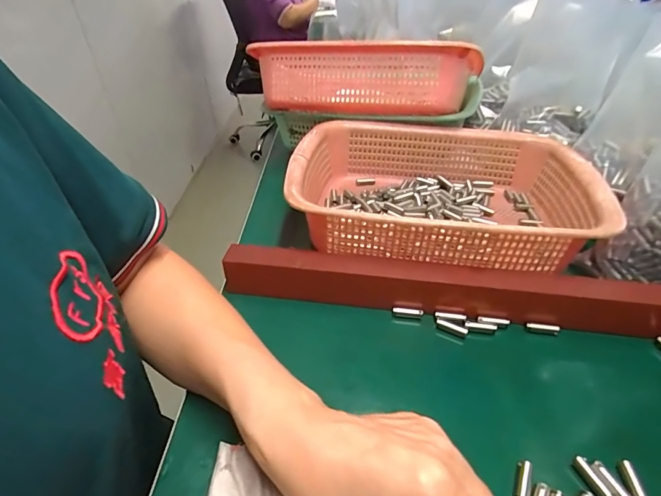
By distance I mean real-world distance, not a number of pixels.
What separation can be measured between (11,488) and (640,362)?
39.4 centimetres

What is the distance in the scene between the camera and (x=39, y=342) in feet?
0.481

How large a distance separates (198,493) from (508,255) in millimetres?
294

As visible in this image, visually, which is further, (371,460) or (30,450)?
(371,460)

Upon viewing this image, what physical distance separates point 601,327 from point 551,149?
21.9 cm

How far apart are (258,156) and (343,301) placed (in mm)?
2177

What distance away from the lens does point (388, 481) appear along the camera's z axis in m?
0.174

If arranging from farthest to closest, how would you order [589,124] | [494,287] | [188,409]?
[589,124], [494,287], [188,409]

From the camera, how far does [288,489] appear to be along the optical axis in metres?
0.193

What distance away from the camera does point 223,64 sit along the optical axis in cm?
220.1

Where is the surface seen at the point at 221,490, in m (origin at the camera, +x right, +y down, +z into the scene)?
(-0.061, 0.135, 0.225)

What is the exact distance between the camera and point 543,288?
317 mm

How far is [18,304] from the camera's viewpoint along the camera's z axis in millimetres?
145

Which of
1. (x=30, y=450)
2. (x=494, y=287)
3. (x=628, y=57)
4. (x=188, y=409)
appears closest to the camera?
(x=30, y=450)

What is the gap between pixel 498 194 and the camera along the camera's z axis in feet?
1.640

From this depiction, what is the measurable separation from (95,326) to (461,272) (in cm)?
26.2

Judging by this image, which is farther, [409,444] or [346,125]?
[346,125]

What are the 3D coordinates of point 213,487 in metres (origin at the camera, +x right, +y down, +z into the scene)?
(-0.065, 0.134, 0.226)

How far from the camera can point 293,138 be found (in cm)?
57.9

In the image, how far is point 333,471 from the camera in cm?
18.5

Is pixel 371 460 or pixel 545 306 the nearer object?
pixel 371 460

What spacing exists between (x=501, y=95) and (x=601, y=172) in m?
0.246

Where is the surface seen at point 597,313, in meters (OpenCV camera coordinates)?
(0.213, 0.052, 0.321)
